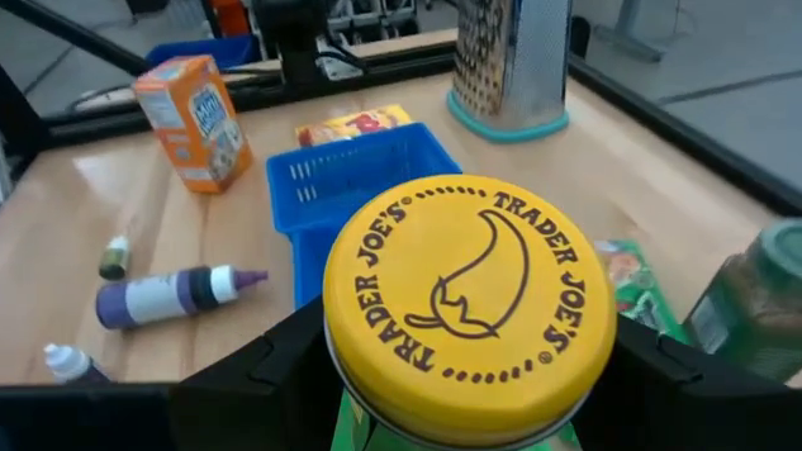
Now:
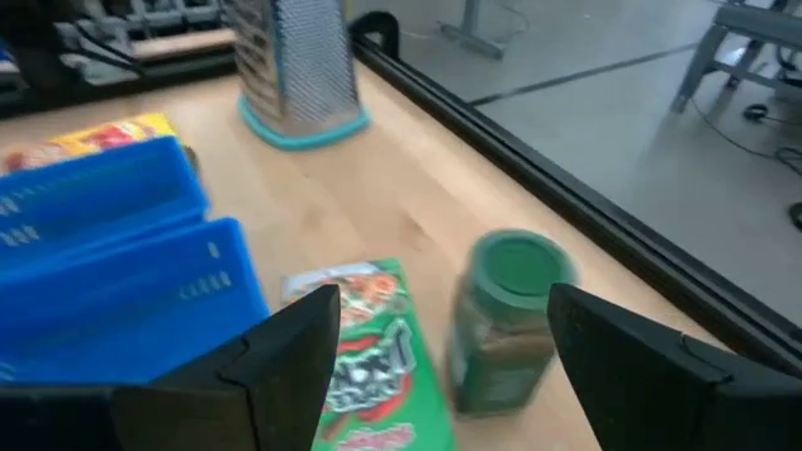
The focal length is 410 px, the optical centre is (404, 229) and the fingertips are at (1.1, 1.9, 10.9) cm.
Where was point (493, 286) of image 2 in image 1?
[792, 263]
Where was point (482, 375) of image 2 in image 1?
[748, 348]
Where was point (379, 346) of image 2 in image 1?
[633, 311]
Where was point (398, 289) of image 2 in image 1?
[640, 267]
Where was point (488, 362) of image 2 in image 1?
[761, 335]
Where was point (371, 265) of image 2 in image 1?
[612, 245]
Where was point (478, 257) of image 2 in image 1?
[766, 239]
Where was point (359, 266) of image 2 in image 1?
[602, 244]
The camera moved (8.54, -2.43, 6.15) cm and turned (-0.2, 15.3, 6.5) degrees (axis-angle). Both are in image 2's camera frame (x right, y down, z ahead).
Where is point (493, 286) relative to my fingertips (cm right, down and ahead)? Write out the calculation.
In image 1: (792, 263)
Lens distortion: small
Corrected for the turn = (792, 263) rotated by (0.2, -15.3, -6.5) degrees = (624, 225)
Shift in x = 624 - 493 = 131 px
Pixels from centre = 624 - 404 = 220 px
Depth = (focal length · move right - pixels from centre · move ahead) / shift = (410 · 8.54 - 220 · 6.15) / 131 = (3501.4 - 1353) / 131 = 2148.4 / 131 = 16.4 cm
Right of the camera = (x - centre x) · depth / focal length = (493 - 404) · 16.4 / 410 = 3.6 cm
Down from the camera = (y - centre y) · depth / focal length = (286 - 229) · 16.4 / 410 = 2.3 cm
Offset = (right, down, depth) - fingertips = (3.6, 2.3, 16.4) - (1.1, 1.9, 10.9) = (2.5, 0.4, 5.5) cm
Would the fingertips close on that exact spot? no
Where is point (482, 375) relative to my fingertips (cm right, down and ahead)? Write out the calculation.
In image 1: (748, 348)
Lens distortion: small
Corrected for the turn = (748, 348) rotated by (0.2, -15.3, -6.5) degrees = (601, 300)
Shift in x = 601 - 482 = 119 px
Pixels from centre = 601 - 404 = 197 px
Depth = (focal length · move right - pixels from centre · move ahead) / shift = (410 · 8.54 - 197 · 6.15) / 119 = (3501.4 - 1211.55) / 119 = 2289.85 / 119 = 19.2 cm
Right of the camera = (x - centre x) · depth / focal length = (482 - 404) · 19.2 / 410 = 3.7 cm
Down from the camera = (y - centre y) · depth / focal length = (375 - 229) · 19.2 / 410 = 6.8 cm
Offset = (right, down, depth) - fingertips = (3.7, 6.8, 19.2) - (1.1, 1.9, 10.9) = (2.6, 4.9, 8.3) cm
Would the fingertips close on that exact spot? no
